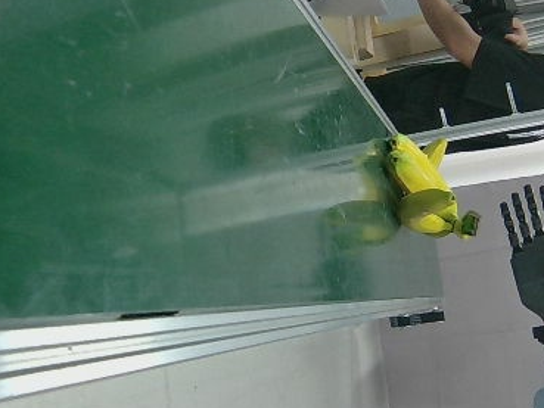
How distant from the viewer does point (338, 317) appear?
55.8cm

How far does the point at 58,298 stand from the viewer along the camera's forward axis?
0.652 ft

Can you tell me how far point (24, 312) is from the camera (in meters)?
0.183

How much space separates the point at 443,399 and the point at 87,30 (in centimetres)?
161.0

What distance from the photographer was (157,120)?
11.05 inches

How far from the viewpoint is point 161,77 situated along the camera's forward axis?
292 mm

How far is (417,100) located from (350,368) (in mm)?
816

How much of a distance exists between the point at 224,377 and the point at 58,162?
0.642m

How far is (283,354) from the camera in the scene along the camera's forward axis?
3.333ft

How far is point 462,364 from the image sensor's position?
166.8 centimetres

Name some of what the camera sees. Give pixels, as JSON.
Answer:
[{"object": "bananas", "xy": [420, 187]}]

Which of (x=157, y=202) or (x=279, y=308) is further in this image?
(x=279, y=308)

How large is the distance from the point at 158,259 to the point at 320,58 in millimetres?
434

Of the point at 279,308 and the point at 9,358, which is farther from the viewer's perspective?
the point at 279,308

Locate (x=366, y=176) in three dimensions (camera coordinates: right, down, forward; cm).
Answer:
(11.2, -3.3, 81.7)

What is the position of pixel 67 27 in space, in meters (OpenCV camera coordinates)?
(-0.068, -0.059, 0.225)

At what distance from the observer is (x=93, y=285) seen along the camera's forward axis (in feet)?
0.716

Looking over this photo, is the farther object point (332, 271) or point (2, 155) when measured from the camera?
point (332, 271)
